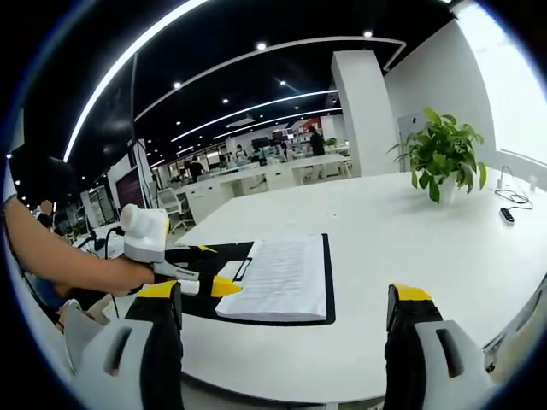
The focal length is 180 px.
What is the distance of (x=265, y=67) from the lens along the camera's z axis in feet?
9.550

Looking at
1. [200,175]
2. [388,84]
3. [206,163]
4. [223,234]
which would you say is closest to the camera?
[223,234]

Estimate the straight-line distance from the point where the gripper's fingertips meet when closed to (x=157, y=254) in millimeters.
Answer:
178

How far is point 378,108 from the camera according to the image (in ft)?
7.226

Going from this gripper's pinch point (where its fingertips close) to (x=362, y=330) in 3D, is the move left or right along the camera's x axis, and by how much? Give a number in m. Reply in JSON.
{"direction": "right", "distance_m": 0.124}

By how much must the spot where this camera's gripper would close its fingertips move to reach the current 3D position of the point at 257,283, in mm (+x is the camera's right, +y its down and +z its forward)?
(-55, 100, 247)

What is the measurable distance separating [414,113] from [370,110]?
1.061 metres

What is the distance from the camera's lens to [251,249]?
52.6 centimetres

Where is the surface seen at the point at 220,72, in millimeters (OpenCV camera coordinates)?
(-1191, -2725, 2665)

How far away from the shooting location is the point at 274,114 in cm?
550.9

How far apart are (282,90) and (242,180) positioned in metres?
2.877

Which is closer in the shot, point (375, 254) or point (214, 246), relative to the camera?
point (375, 254)

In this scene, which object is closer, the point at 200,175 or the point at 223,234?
the point at 223,234

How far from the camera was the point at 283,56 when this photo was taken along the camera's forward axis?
261.0 cm

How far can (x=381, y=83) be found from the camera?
6.628 ft

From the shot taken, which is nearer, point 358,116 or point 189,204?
point 358,116

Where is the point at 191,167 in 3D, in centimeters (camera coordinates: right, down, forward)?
(-247.6, -116.1, 449.5)

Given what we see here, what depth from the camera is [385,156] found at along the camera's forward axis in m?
2.466

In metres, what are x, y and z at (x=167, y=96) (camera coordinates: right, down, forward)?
(-2.164, -2.142, 2.420)

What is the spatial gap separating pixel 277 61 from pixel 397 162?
3007 mm

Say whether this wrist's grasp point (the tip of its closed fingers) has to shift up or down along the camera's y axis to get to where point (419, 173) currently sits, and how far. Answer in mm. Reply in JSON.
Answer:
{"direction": "up", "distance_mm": 205}

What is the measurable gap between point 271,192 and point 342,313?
103.2 centimetres

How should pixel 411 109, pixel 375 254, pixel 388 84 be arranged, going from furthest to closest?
pixel 388 84 → pixel 411 109 → pixel 375 254

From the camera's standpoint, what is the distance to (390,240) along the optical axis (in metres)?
0.416

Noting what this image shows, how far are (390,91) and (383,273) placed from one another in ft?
14.312

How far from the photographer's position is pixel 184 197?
3131 mm

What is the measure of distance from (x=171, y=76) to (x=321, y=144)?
385.5cm
